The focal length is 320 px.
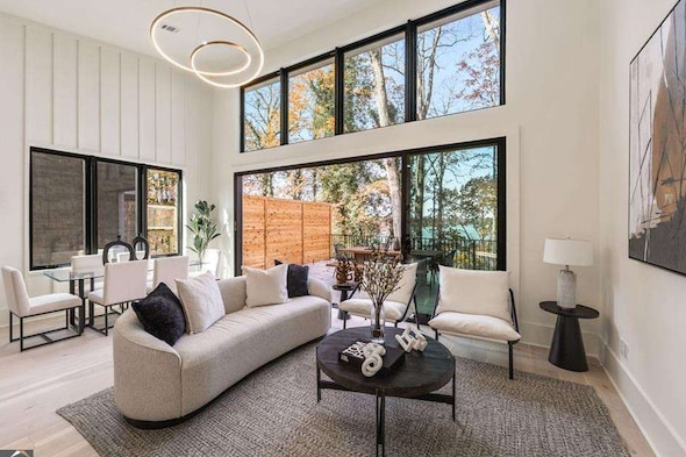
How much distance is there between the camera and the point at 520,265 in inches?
137

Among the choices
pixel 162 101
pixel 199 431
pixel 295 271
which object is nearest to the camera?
pixel 199 431

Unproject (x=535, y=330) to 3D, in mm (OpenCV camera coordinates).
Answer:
(2026, 1079, 3423)

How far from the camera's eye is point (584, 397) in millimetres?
2479

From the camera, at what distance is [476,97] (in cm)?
379

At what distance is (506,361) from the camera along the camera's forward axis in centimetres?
311

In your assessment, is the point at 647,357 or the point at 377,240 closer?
the point at 647,357

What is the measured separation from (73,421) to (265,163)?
4.23m

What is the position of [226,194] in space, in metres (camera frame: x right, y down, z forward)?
(-2.31, -0.67, 6.13)

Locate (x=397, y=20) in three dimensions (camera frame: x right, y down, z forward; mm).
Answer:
(705, -2748, 4178)

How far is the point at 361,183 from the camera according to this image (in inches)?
281

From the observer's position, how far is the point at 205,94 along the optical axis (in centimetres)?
625

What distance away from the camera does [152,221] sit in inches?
218

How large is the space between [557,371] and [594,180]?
184 centimetres

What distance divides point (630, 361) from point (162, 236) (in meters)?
6.42

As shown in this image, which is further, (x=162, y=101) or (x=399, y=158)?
(x=162, y=101)

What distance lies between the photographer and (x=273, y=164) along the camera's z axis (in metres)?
5.36

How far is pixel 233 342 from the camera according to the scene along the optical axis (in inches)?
97.8

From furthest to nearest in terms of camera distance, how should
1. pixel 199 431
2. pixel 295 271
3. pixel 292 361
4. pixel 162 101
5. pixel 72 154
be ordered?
pixel 162 101 → pixel 72 154 → pixel 295 271 → pixel 292 361 → pixel 199 431

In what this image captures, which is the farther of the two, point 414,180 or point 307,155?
point 307,155

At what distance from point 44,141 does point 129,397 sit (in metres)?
4.23

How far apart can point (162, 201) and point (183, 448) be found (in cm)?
485

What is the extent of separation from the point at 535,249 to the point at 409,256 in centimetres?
138
